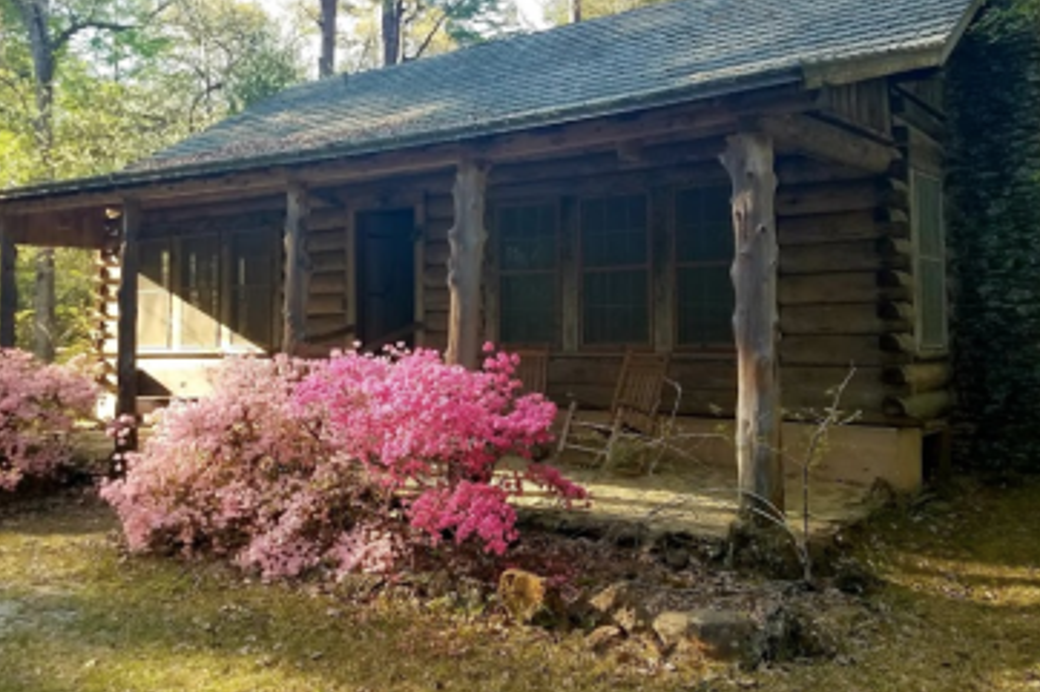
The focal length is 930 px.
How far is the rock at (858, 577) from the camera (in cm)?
504.7
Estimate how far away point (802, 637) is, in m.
4.086
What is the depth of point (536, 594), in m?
4.562
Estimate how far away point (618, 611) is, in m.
4.502
